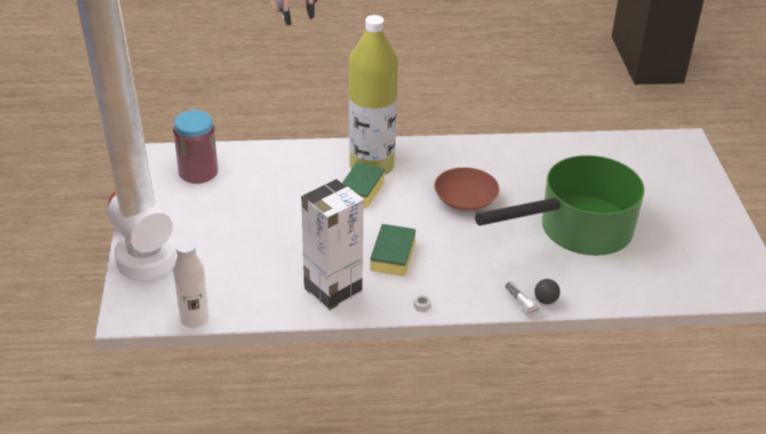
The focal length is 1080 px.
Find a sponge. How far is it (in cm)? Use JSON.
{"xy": [393, 250], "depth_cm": 182.8}
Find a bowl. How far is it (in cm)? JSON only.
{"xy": [466, 188], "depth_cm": 200.8}
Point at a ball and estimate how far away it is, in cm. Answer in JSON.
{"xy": [546, 291], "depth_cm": 175.0}
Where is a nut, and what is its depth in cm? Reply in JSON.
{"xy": [422, 300], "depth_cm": 177.0}
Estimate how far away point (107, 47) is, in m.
1.531
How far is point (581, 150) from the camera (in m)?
2.117
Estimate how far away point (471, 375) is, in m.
2.842
